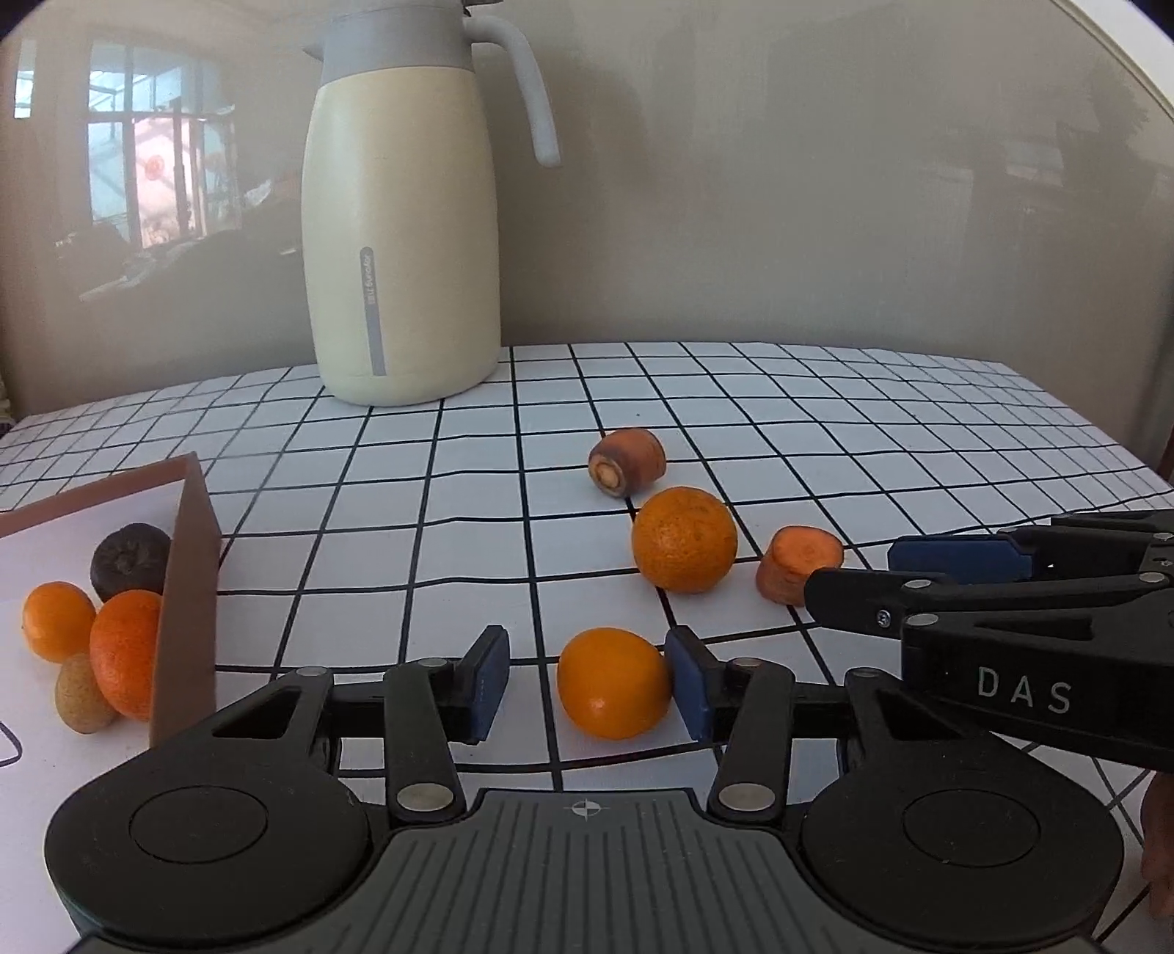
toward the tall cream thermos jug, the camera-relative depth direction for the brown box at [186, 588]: farther
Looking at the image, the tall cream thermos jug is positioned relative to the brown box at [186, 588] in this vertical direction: up.
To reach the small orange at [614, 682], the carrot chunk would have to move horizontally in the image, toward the left.
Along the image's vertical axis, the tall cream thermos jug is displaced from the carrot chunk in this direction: up.
